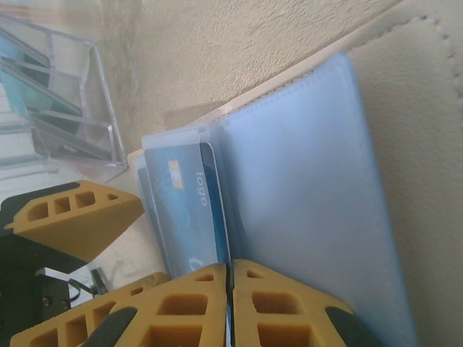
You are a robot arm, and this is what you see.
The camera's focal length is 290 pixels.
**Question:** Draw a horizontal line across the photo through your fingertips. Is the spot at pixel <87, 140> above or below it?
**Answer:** above

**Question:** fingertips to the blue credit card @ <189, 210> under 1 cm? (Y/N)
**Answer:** N

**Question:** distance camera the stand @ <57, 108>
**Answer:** around 18.9 cm

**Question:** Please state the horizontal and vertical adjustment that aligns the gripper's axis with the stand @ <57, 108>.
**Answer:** left: 11.8 cm; up: 2.5 cm

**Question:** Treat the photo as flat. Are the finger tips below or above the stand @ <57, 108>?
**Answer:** below

